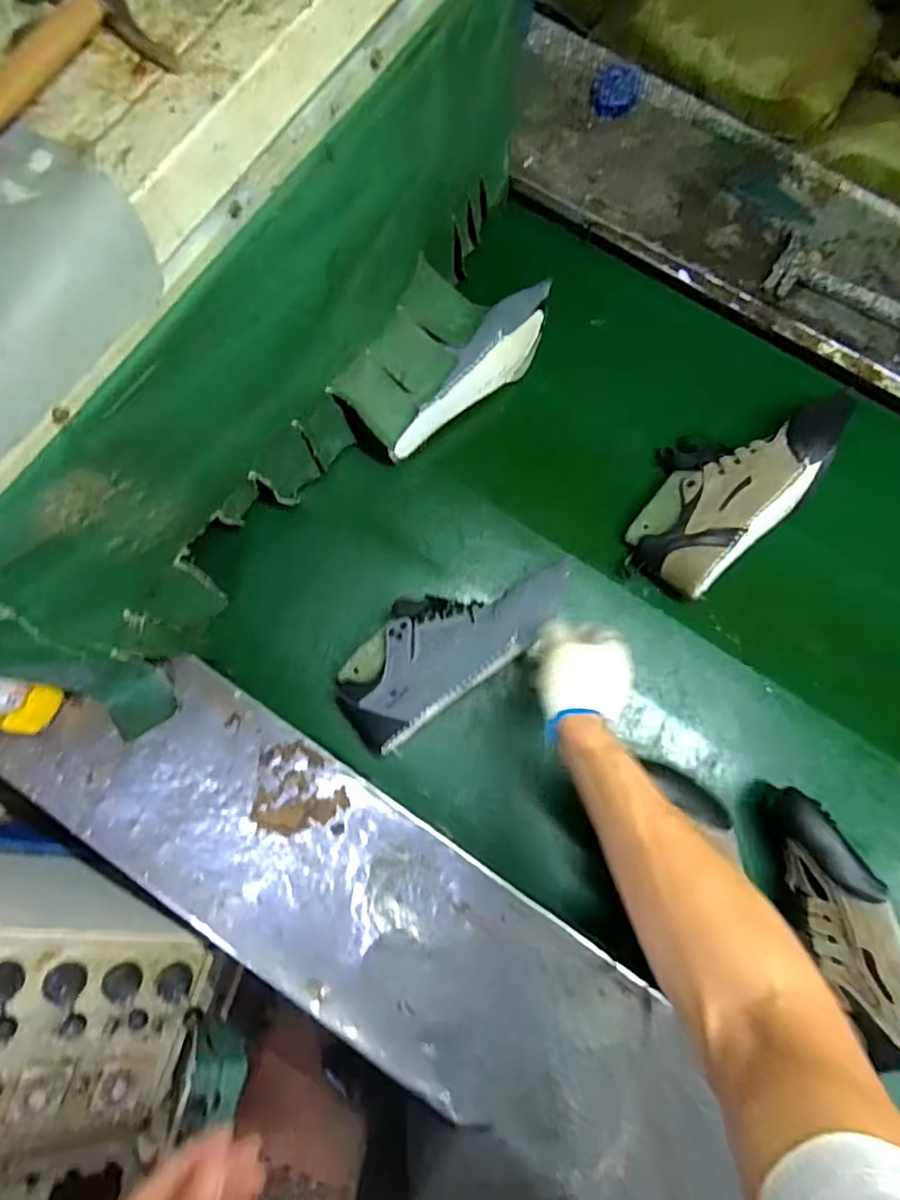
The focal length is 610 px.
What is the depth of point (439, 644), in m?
0.670
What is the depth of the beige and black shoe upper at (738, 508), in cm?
75.3
